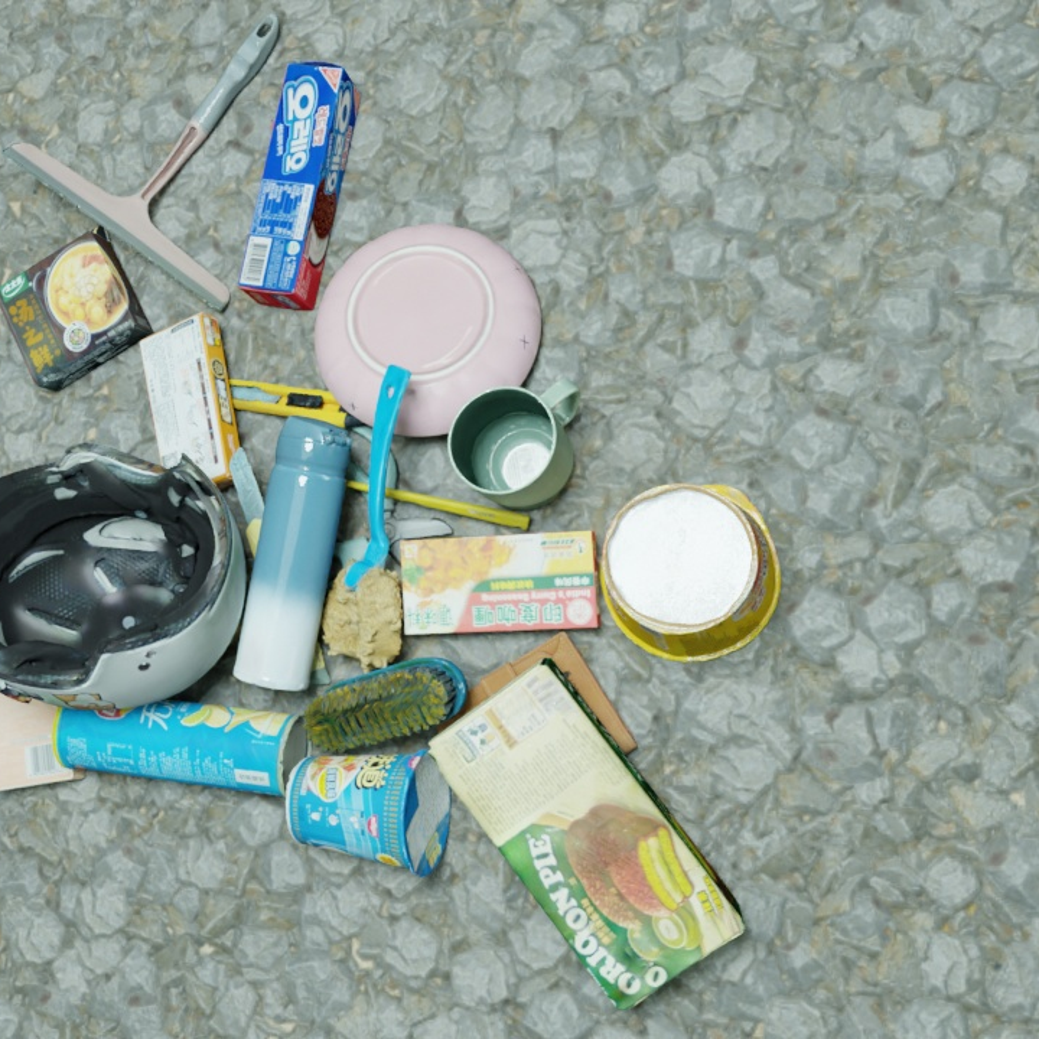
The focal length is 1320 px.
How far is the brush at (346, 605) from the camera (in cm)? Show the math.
Edges: (387, 367), (375, 670)
Physical size across the view ≈ 24.2 cm
Size in pixels = sqrt((387 - 375)^2 + (670 - 367)^2) = 303 px
Distance = focal length * physical size / size in pixels = 1320 * 24.2 / 303 = 105.4 cm
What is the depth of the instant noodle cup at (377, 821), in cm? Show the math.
Edges: (286, 813), (450, 813)
Physical size across the view ≈ 13.0 cm
Size in pixels = 450 - 286 = 164 px
Distance = focal length * physical size / size in pixels = 1320 * 13.0 / 164 = 104.6 cm
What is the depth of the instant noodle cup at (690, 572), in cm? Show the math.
Edges: (600, 572), (780, 572)
Physical size across the view ≈ 13.4 cm
Size in pixels = 780 - 600 = 180 px
Distance = focal length * physical size / size in pixels = 1320 * 13.4 / 180 = 98.3 cm
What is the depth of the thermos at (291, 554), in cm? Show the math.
Edges: (319, 420), (268, 689)
Physical size across the view ≈ 22.3 cm
Size in pixels = sqrt((319 - 268)^2 + (689 - 420)^2) = 274 px
Distance = focal length * physical size / size in pixels = 1320 * 22.3 / 274 = 107.4 cm
